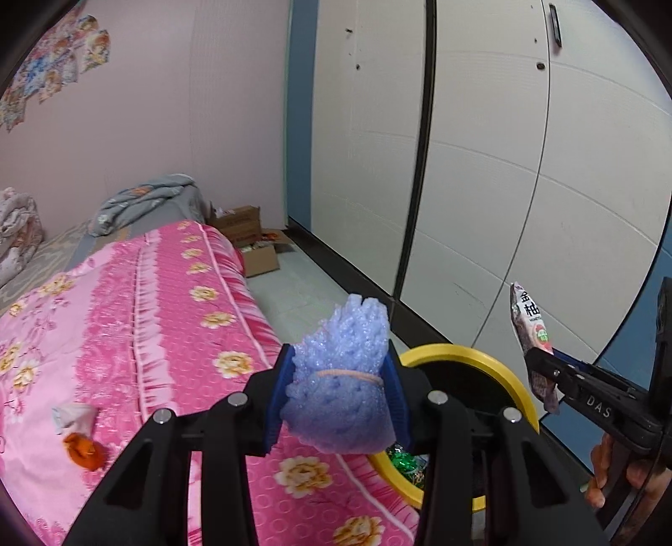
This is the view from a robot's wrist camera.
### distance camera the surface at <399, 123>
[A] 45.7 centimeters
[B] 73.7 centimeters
B

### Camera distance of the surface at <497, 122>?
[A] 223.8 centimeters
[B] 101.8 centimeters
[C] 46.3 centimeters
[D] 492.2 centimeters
C

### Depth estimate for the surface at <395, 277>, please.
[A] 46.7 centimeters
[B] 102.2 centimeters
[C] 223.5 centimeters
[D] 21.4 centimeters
B

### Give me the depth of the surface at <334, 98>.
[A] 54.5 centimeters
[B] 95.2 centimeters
B

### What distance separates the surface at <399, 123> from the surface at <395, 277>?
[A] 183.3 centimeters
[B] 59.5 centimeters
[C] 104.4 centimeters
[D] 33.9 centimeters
B

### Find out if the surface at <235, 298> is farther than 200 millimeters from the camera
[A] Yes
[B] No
A

